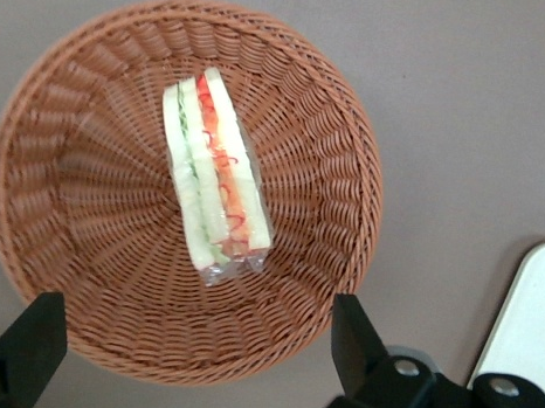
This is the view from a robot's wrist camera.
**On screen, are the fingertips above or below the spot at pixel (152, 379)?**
above

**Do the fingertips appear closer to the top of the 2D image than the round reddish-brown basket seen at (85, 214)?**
no

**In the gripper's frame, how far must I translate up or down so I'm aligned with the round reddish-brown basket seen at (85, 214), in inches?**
1.3 in down

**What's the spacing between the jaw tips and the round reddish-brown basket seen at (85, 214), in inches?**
9.5 in

